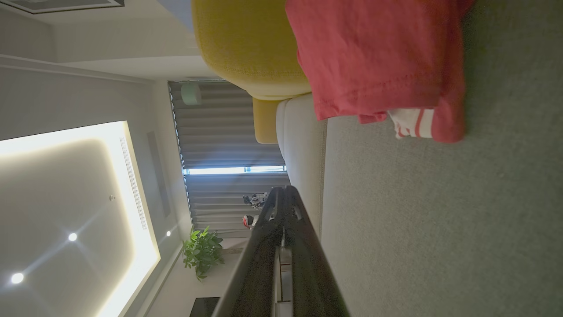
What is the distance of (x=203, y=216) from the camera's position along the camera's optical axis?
13.992ft

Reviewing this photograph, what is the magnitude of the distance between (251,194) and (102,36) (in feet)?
10.05

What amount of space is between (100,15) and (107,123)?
1.28 metres

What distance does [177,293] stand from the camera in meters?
3.06

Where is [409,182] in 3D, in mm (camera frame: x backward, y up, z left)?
(-177, -6, -105)

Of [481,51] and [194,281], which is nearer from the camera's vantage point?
[481,51]

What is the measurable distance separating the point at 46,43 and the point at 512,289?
2.73m

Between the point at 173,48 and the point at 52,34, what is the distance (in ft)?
3.20

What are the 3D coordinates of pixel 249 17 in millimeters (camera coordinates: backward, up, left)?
(-488, 360, 75)

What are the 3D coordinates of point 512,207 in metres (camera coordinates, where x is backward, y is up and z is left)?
(-0.107, -0.016, -0.119)

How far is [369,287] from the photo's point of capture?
0.25 m

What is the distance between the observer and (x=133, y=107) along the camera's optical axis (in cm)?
302.6

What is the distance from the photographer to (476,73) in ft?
0.39

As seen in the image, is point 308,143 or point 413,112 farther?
point 308,143

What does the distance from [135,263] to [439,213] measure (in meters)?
3.47

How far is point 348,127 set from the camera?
29.3cm

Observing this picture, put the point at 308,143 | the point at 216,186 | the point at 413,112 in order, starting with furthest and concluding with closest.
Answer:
the point at 216,186, the point at 308,143, the point at 413,112

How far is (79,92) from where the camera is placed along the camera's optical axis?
218.2 centimetres

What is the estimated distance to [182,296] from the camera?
3009 mm

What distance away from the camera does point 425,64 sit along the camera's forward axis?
4.26 inches

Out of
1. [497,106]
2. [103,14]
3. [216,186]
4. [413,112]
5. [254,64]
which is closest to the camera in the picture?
[497,106]

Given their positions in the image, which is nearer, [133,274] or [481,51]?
[481,51]
